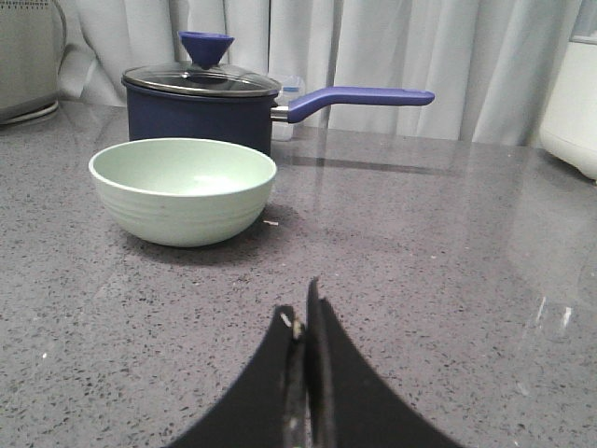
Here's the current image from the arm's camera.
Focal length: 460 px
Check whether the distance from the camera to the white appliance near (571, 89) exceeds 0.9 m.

nope

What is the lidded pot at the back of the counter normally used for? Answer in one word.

Cooking

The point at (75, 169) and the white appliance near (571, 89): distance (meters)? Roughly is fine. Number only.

0.59

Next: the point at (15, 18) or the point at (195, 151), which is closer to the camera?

point at (195, 151)

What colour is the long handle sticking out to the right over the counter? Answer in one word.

Blue

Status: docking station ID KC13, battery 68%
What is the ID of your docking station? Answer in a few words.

KC13

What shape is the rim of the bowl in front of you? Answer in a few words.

Round

